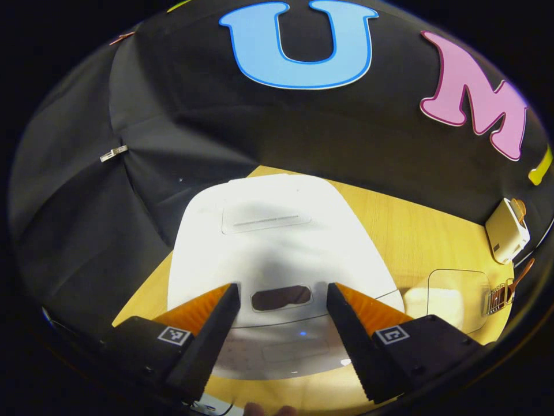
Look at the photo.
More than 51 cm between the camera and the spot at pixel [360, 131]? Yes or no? no
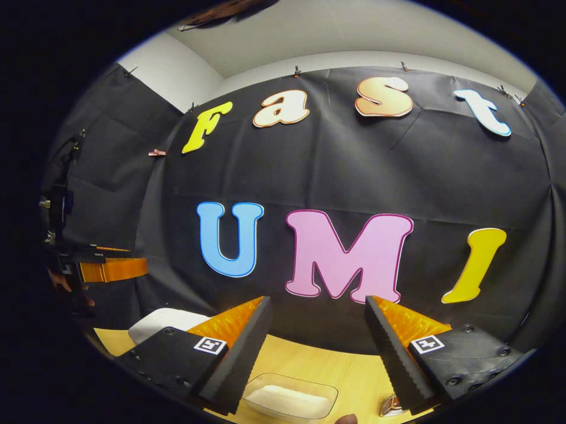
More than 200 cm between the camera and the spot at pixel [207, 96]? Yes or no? no
